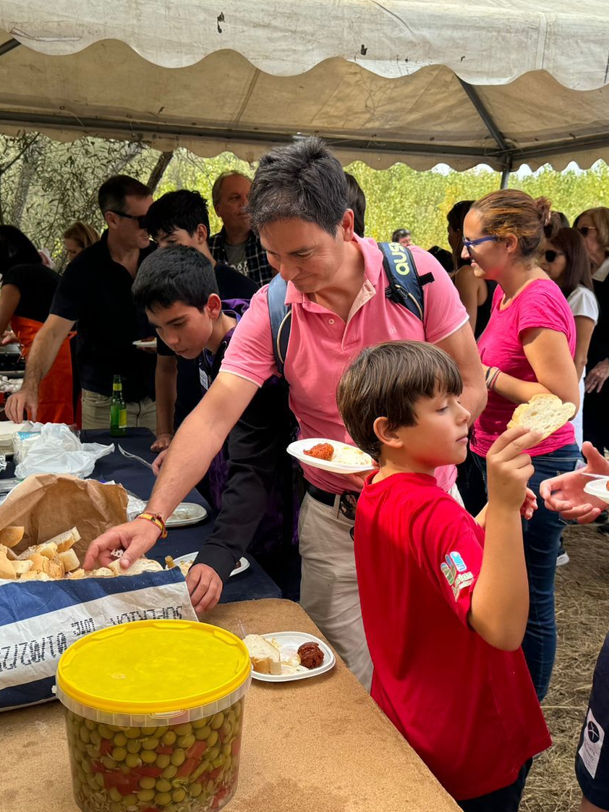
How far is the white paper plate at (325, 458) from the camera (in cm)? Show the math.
Endpoints: (289, 444), (374, 468)
Actual size ≈ 18.4 cm
Size in pixels = √((374 − 289)² + (468 − 444)²) = 88 px
Focal length ≈ 870 px
Distance = focal length × actual size / size in pixels = 870 × 18.4 / 88 = 181.9 cm
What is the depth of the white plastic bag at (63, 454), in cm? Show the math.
Endpoints: (15, 451), (113, 448)
Actual size ≈ 35.2 cm
Size in pixels = √((113 − 15)² + (451 − 448)²) = 98 px
Distance = focal length × actual size / size in pixels = 870 × 35.2 / 98 = 312.5 cm
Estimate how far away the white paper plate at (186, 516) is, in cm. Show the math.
Endpoints: (167, 517), (207, 516)
Actual size ≈ 12.7 cm
Size in pixels = √((207 − 167)² + (517 − 516)²) = 40 px
Distance = focal length × actual size / size in pixels = 870 × 12.7 / 40 = 276.2 cm
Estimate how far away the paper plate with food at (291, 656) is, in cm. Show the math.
Endpoints: (251, 670), (335, 663)
Actual size ≈ 16.6 cm
Size in pixels = √((335 − 251)² + (670 − 663)²) = 84 px
Distance = focal length × actual size / size in pixels = 870 × 16.6 / 84 = 171.9 cm
